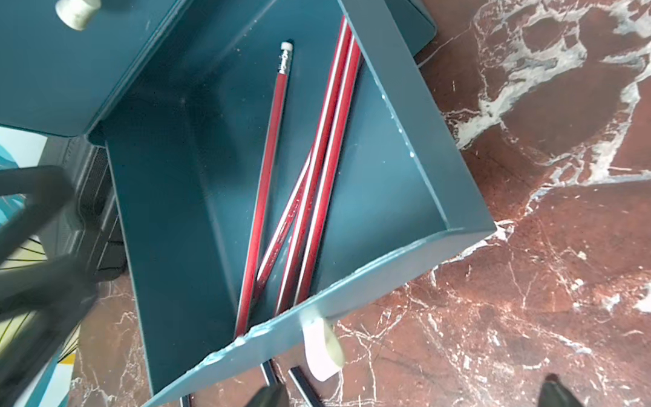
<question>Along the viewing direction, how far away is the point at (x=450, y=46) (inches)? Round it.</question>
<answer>Maybe 11 inches.</answer>
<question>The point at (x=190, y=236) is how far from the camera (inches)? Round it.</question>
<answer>That's 11 inches.</answer>
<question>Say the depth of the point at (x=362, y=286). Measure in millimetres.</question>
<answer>It's roughly 164 millimetres from the lens.</answer>
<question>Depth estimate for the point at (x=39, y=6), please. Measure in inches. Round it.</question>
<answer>It's roughly 8 inches from the lens.</answer>
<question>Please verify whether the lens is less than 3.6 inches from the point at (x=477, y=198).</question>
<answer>no</answer>
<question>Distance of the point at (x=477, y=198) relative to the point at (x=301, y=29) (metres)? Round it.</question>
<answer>I get 0.16 metres.</answer>
